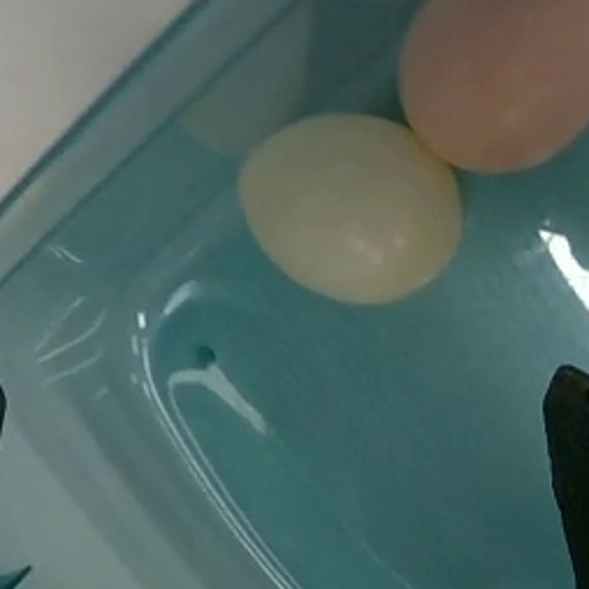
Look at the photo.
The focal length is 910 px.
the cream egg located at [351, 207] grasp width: 0.053m
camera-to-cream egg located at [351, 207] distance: 0.221m
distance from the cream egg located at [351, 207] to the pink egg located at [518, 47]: 0.053m
